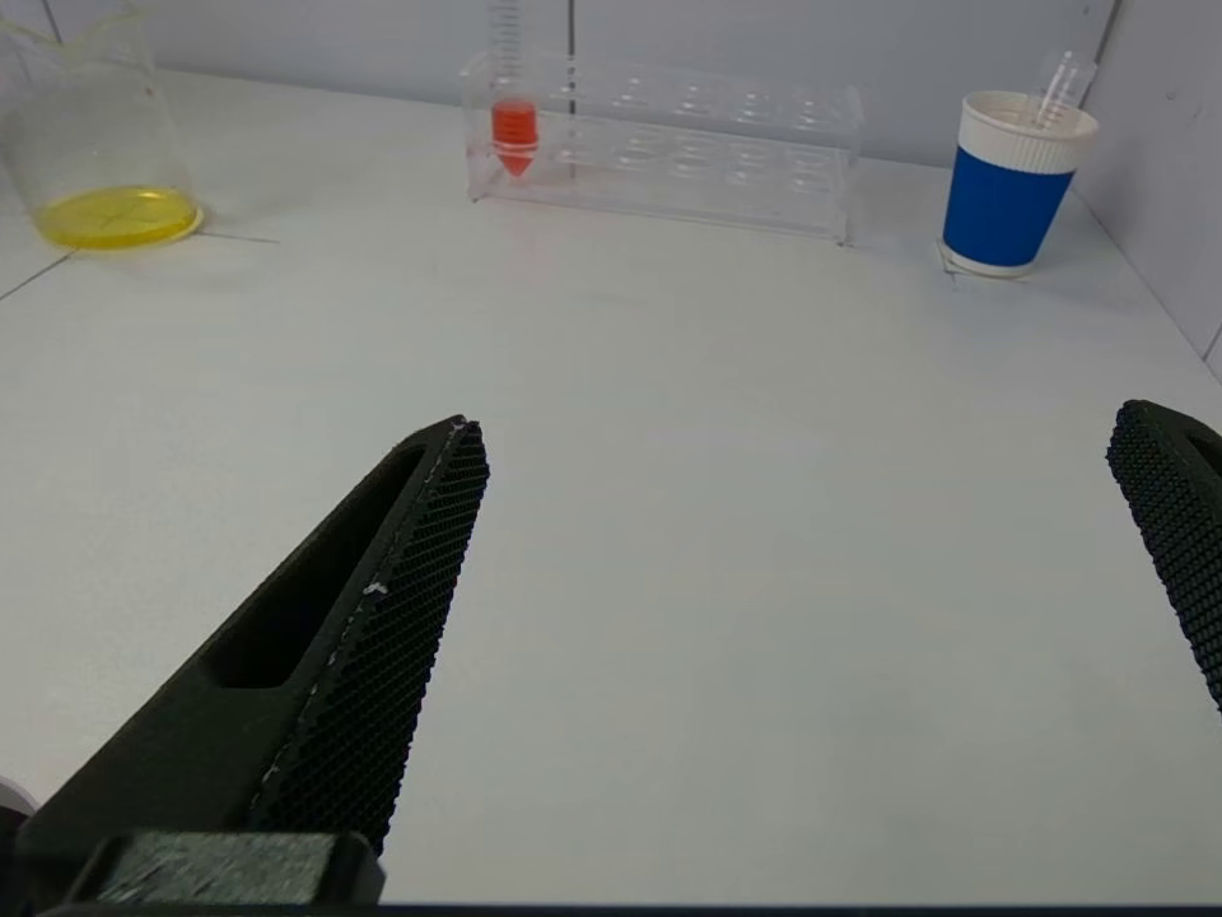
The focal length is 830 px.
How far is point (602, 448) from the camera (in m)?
0.335
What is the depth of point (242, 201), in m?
0.476
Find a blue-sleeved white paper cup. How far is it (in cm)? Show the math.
Pixel: (1018, 161)
Edge pixels: (1005, 275), (1029, 125)
Size in pixels = sqrt((1029 - 1005)^2 + (275 - 125)^2) = 152 px
Real size ≈ 8.7 cm
Depth = focal length * real size / size in pixels = 830 * 8.7 / 152 = 47.5 cm
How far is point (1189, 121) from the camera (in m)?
0.492
